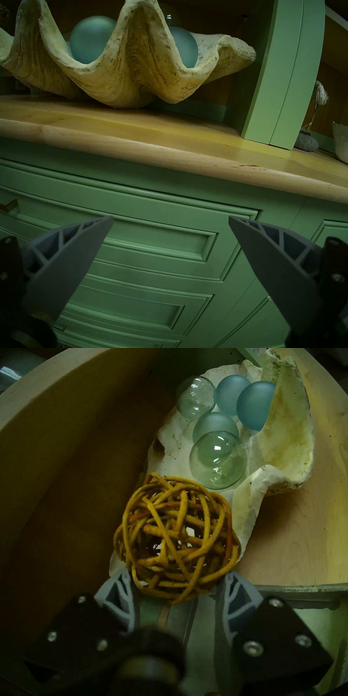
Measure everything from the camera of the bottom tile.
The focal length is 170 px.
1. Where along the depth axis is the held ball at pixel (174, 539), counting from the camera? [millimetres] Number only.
92
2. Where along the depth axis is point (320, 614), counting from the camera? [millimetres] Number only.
156
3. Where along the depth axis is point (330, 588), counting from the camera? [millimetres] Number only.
130
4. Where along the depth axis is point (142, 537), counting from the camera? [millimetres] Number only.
100
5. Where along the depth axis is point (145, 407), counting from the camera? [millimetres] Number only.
491
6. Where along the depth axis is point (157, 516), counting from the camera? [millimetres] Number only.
93
